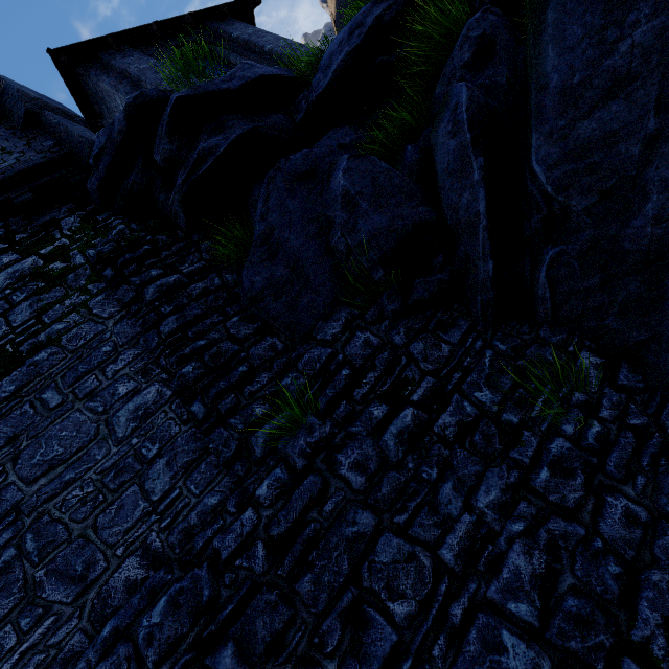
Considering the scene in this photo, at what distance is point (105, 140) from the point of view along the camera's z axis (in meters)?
6.06

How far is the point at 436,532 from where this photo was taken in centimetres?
326

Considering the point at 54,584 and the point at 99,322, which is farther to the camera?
the point at 99,322

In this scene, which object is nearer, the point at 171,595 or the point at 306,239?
the point at 171,595

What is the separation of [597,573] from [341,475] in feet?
7.88

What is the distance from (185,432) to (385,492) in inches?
101

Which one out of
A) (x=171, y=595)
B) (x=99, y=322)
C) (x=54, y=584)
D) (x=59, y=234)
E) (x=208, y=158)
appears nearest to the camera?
(x=171, y=595)

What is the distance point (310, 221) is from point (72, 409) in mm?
4168

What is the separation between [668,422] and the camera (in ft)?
11.6

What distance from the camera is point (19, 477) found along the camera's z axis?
154 inches

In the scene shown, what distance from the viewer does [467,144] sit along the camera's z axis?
4156 mm

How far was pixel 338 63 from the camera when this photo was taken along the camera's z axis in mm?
5711

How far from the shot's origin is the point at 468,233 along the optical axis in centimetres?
441

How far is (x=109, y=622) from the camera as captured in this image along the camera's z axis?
3.13m

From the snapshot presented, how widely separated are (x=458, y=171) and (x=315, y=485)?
13.8 feet

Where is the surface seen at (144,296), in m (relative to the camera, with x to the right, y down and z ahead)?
(-2.95, -0.59, 5.21)

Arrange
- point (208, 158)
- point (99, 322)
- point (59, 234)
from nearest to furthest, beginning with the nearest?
1. point (99, 322)
2. point (208, 158)
3. point (59, 234)

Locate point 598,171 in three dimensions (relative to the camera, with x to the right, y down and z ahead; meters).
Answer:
(2.97, -1.83, 3.77)

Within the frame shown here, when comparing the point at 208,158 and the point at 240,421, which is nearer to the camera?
the point at 240,421

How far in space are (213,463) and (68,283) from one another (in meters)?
4.02

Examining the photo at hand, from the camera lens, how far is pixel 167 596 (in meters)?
3.13

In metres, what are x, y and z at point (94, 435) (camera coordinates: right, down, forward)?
(-3.00, 1.26, 4.19)

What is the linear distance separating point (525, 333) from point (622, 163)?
2.07 m
